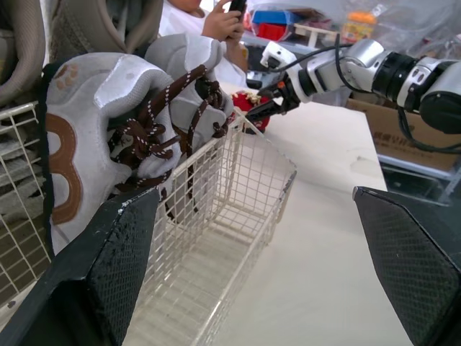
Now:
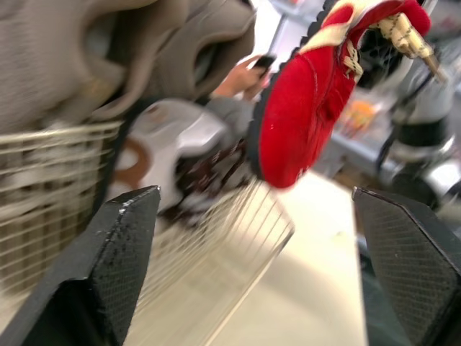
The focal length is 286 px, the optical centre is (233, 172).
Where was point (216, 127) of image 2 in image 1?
[140, 69]
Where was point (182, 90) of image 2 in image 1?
[106, 42]
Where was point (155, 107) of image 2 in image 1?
[63, 69]
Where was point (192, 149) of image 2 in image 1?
[117, 104]
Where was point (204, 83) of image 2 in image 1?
[135, 26]
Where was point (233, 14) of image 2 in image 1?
out of view
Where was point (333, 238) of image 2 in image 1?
[354, 165]
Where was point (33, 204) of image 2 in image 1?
out of view
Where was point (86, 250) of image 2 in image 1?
on the gripper
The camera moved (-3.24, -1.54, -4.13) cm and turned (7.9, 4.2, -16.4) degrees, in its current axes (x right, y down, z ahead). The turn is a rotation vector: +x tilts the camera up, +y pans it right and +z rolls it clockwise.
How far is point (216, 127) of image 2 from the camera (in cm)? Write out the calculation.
In image 1: (140, 69)
Lens distortion: small
Corrected for the turn = (140, 69) rotated by (-7.9, -4.2, 16.4) degrees = (148, 85)
Shift in x = 148 - 216 = -68 px
Pixels from centre = 148 - 233 = -85 px
Depth = (focal length × move right - pixels from centre × move ahead) / shift = (286 × (-3.24) - (-85) × (-4.13)) / (-68) = (-926.64 - 351.05) / (-68) = -1277.69 / (-68) = 18.8 cm
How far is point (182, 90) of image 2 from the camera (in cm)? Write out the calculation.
In image 1: (106, 42)
Lens distortion: small
Corrected for the turn = (106, 42) rotated by (-7.9, -4.2, 16.4) degrees = (125, 52)
Shift in x = 125 - 182 = -57 px
Pixels from centre = 125 - 233 = -108 px
Depth = (focal length × move right - pixels from centre × move ahead) / shift = (286 × (-3.24) - (-108) × (-4.13)) / (-57) = (-926.64 - 446.04) / (-57) = -1372.68 / (-57) = 24.1 cm
